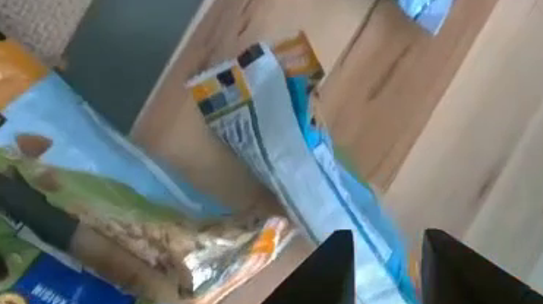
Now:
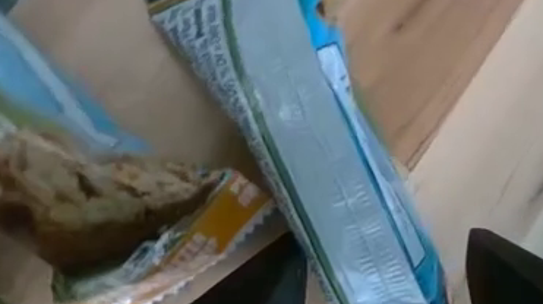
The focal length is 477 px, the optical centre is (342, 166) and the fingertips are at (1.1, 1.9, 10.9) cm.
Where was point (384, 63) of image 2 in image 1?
[363, 122]
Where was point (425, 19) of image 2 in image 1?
[391, 86]
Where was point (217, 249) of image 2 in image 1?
[265, 259]
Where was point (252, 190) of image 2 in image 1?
[282, 224]
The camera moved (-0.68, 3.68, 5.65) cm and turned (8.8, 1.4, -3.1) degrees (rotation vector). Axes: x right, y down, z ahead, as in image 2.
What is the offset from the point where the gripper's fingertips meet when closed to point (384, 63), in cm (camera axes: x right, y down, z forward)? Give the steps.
In image 1: (363, 122)
Lens distortion: small
Without the rotation = (363, 122) rotated by (-8.8, -1.4, 3.1) degrees = (352, 196)
Shift in y = 196 − 63 = 133 px
Pixels from centre = 196 − 166 = 30 px
Depth = (focal length × move down − pixels from centre × move ahead) ÷ shift = (477 × 3.68 − 30 × 5.65) ÷ 133 = (1755.36 − 169.5) ÷ 133 = 1585.86 ÷ 133 = 11.9 cm
Right of the camera = (x − centre x) × depth ÷ focal length = (384 − 342) × 11.9 ÷ 477 = 1.0 cm
Down from the camera = (y − centre y) × depth ÷ focal length = (63 − 166) × 11.9 ÷ 477 = -2.6 cm
From the fingertips = (right, down, depth) − fingertips = (1.0, -2.6, 11.9) − (1.1, 1.9, 10.9) = (-0.1, -4.5, 1.0) cm
Would closing now pinch that exact spot? no
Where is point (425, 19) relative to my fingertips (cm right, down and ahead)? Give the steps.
In image 1: (391, 86)
Lens distortion: small
Without the rotation = (391, 86) rotated by (-8.8, -1.4, 3.1) degrees = (381, 162)
Shift in y = 162 − 19 = 143 px
Pixels from centre = 162 − 166 = -4 px
Depth = (focal length × move down − pixels from centre × move ahead) ÷ shift = (477 × 3.68 − (-4) × 5.65) ÷ 143 = (1755.36 − (-22.6)) ÷ 143 = 1777.96 ÷ 143 = 12.4 cm
Right of the camera = (x − centre x) × depth ÷ focal length = (425 − 342) × 12.4 ÷ 477 = 2.2 cm
Down from the camera = (y − centre y) × depth ÷ focal length = (19 − 166) × 12.4 ÷ 477 = -3.8 cm
From the fingertips = (right, down, depth) − fingertips = (2.2, -3.8, 12.4) − (1.1, 1.9, 10.9) = (1.1, -5.7, 1.5) cm
Would closing now pinch that exact spot? no
